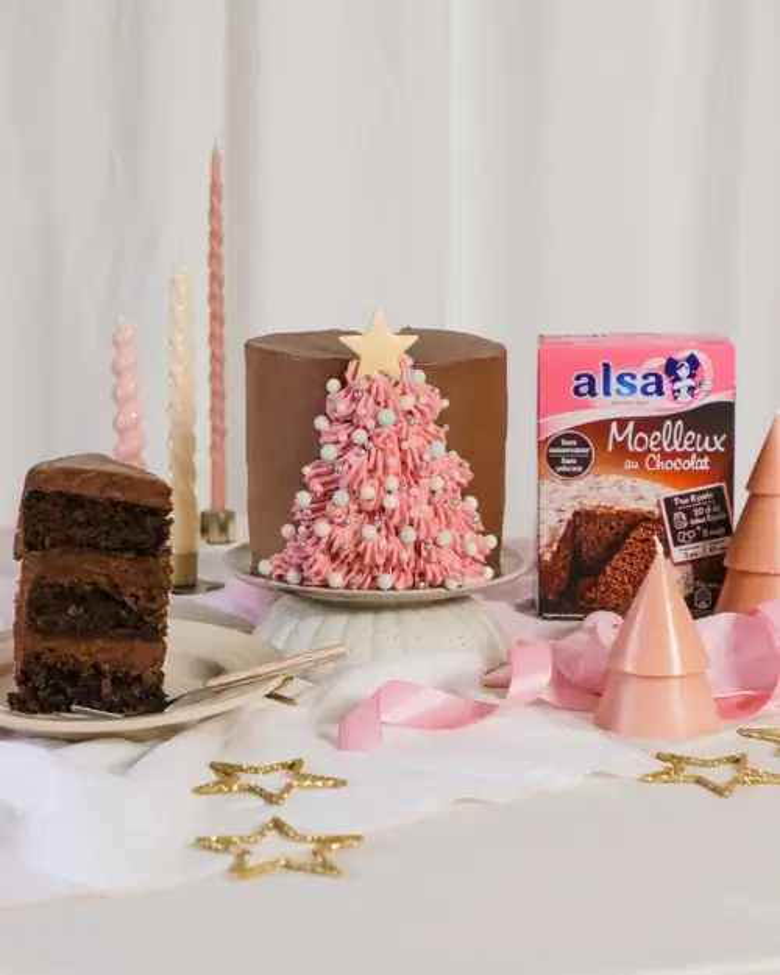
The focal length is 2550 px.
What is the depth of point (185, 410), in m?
1.758
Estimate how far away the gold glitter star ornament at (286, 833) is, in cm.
126.0
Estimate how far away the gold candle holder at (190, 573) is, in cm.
176.7
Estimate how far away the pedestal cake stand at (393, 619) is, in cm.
152.8
